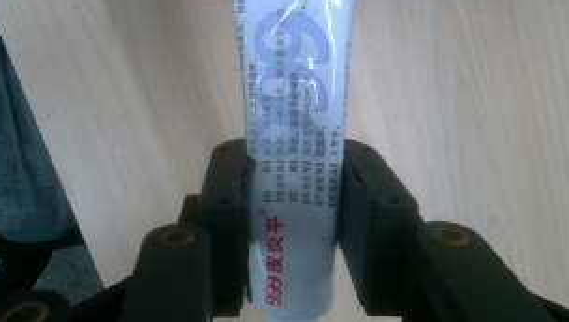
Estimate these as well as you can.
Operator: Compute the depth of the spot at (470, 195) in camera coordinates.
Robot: 0.272 m, roughly.
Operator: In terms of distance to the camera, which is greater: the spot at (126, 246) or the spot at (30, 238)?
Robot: The spot at (30, 238) sits farther back.
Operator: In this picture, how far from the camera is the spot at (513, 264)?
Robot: The depth is 0.287 m.
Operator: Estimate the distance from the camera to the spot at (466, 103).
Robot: About 0.257 m from the camera.
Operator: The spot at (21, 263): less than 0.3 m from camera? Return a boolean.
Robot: false
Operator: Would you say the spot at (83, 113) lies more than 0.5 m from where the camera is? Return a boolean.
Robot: false
